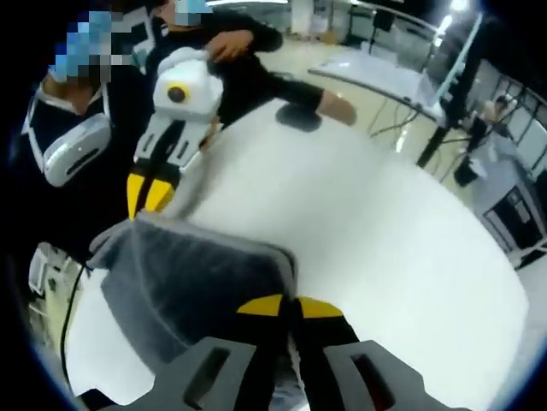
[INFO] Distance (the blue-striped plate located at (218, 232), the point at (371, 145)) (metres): not in this picture
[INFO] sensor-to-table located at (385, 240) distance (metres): 0.224
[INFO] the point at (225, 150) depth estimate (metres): 0.302
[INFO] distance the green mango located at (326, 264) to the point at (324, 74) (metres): not in this picture
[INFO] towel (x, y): (187, 282)
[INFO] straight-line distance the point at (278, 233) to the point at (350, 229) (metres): 0.097
